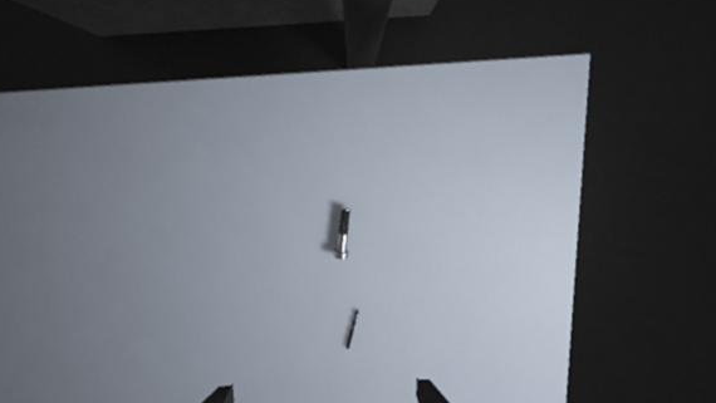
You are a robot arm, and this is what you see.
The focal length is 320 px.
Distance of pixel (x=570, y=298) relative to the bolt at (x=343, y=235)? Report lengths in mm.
Approximately 316 mm
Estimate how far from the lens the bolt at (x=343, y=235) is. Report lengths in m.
Approximately 0.385 m
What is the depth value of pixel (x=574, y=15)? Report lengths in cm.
Approximately 110.6 cm
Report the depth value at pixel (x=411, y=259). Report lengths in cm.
Approximately 40.8 cm
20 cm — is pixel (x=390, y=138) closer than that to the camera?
No
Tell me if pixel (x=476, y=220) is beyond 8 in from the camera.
Yes
